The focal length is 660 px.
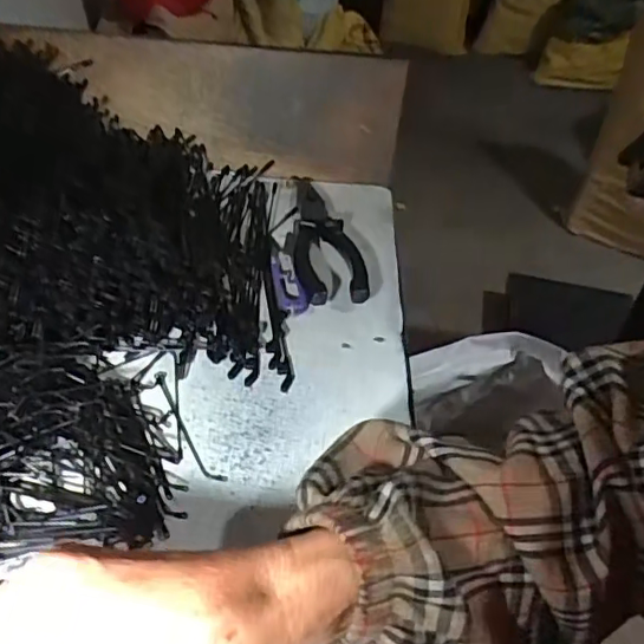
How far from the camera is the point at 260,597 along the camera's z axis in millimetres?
218

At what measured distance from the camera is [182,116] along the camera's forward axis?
572 mm

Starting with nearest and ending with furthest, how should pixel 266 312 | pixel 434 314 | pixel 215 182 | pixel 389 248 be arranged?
1. pixel 266 312
2. pixel 389 248
3. pixel 215 182
4. pixel 434 314

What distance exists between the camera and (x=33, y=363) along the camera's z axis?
0.354m

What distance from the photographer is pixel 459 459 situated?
10.87 inches

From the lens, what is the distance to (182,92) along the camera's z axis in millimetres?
554

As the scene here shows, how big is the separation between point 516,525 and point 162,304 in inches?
9.42

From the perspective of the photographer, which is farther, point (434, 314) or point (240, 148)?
point (434, 314)

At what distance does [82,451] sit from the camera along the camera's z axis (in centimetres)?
33.9

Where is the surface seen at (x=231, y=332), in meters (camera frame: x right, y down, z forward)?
(-0.059, 0.007, 0.425)

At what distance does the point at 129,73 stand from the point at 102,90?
0.106 feet

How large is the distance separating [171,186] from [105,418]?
23.2 cm

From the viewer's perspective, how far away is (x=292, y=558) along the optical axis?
0.231 metres

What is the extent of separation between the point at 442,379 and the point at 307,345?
41.3 cm

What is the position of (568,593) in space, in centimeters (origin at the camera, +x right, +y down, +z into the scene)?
(10.0, 11.0, 26.3)

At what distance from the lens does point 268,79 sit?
547 millimetres

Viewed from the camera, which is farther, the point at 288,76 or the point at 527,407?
the point at 527,407

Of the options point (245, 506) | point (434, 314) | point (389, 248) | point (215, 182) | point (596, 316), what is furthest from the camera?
point (434, 314)

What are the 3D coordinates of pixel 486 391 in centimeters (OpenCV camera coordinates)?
(22.4, 9.5, 89.0)

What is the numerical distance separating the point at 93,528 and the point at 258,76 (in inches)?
15.02

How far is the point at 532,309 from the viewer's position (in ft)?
5.717

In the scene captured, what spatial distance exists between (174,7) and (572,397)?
61.56 inches

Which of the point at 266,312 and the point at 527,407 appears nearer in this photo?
the point at 266,312
